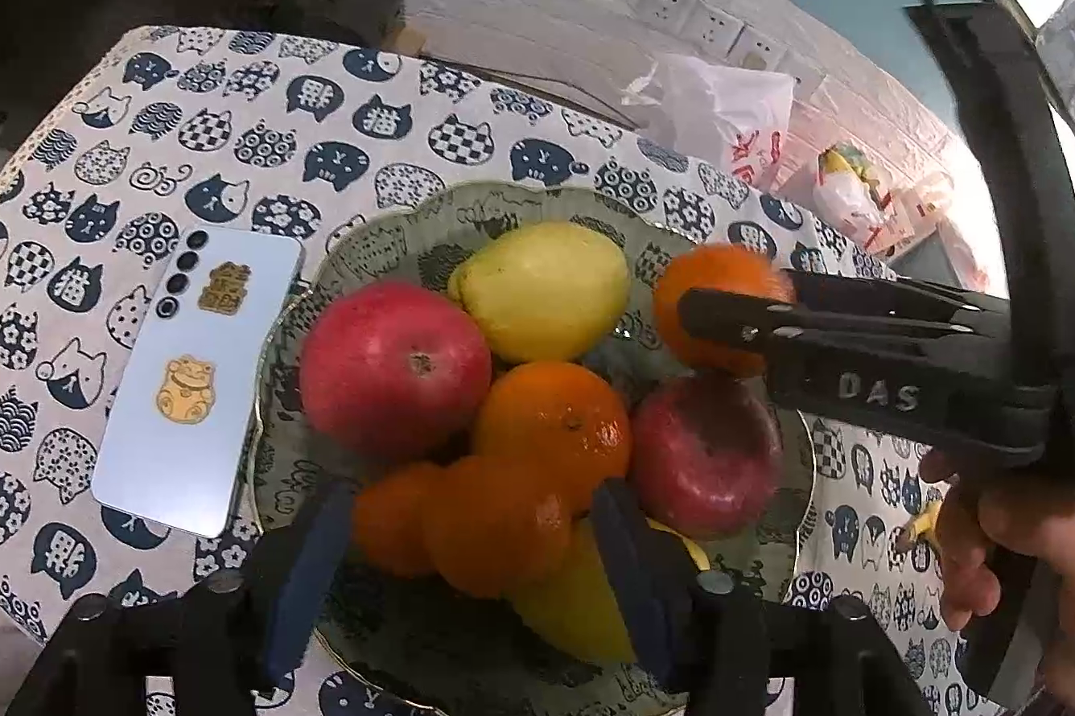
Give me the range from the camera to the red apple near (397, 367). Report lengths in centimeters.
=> roughly 17.2 centimeters
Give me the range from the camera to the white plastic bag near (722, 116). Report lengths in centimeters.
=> roughly 58.2 centimeters
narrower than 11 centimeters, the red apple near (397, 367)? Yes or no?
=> yes
